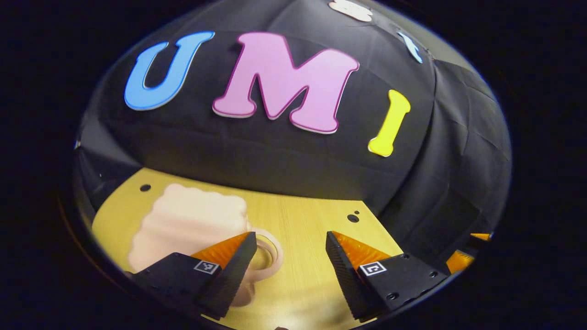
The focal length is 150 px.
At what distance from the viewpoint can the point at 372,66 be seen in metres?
0.32

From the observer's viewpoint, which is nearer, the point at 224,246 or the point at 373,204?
the point at 224,246

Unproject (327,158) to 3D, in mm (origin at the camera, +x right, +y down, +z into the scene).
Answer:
(104, -36, 491)

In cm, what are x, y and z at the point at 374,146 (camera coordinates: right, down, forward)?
(29.0, -9.1, 49.4)

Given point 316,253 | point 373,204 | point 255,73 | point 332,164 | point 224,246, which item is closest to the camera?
point 224,246

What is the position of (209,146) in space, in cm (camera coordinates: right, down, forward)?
(-26.3, -7.5, 38.9)

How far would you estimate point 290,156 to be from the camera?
46.2 cm

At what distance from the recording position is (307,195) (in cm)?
60.9

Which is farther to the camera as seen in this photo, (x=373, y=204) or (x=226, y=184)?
(x=373, y=204)

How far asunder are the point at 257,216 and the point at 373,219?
50.6 centimetres

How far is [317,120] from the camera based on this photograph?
393mm

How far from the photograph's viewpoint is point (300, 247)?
38.4 cm

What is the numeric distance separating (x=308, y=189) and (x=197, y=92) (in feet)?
1.77

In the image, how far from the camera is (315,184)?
22.45 inches

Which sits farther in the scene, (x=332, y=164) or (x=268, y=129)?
(x=332, y=164)

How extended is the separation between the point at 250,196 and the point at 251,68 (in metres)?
0.49

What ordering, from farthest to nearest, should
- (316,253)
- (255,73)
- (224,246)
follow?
(316,253)
(255,73)
(224,246)

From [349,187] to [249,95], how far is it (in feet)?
1.77

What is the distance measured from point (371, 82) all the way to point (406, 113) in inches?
9.38

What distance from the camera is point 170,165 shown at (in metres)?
0.42

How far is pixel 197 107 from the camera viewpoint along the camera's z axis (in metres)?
0.30

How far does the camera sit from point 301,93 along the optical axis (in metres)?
0.34

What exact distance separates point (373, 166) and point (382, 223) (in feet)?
1.66
